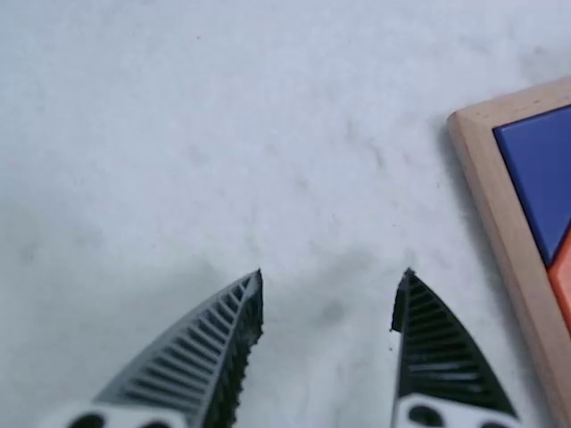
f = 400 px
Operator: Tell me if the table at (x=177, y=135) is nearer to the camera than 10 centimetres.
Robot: No
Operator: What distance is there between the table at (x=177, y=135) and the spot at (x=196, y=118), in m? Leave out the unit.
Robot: 0.010
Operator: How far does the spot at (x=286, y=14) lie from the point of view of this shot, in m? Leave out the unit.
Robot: 0.164
